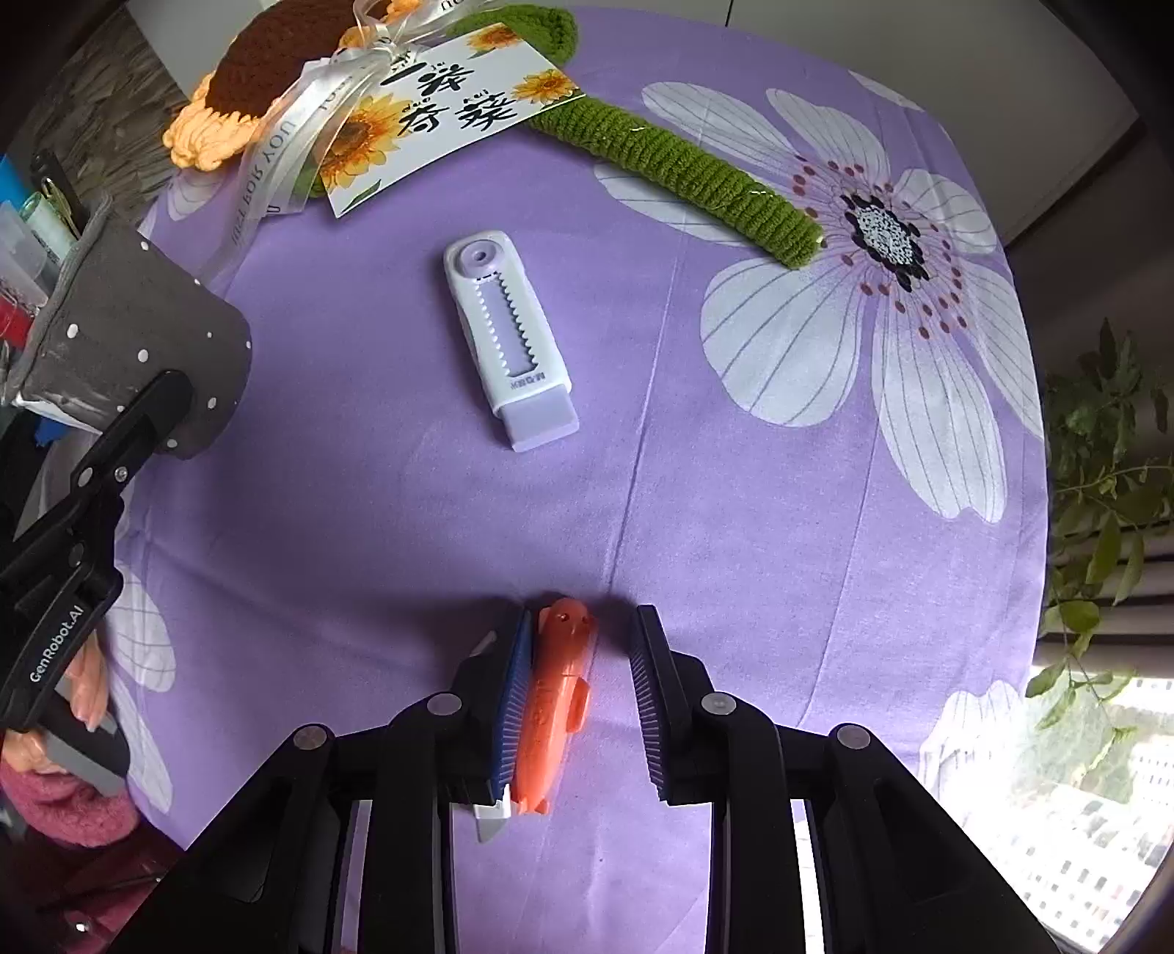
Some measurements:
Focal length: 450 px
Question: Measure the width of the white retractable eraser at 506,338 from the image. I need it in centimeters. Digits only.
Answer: 2.4

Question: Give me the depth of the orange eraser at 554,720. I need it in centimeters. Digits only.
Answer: 11.1

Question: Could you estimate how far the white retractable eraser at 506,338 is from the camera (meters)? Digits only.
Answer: 0.127

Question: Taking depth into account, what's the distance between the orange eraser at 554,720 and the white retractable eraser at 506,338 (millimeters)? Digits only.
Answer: 109

